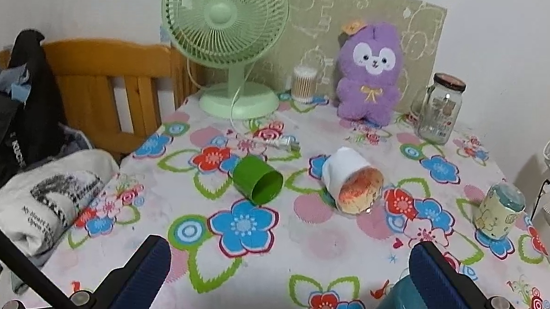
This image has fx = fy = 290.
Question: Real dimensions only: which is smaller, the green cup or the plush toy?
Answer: the green cup

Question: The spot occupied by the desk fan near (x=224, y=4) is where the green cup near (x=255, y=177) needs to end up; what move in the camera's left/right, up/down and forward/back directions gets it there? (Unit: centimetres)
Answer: left: 6.0 cm, up: 26.3 cm, forward: 4.7 cm

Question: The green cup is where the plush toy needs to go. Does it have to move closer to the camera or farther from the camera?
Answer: closer

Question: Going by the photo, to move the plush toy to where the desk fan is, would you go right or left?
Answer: left

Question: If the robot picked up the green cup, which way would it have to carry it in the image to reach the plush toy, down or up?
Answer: up

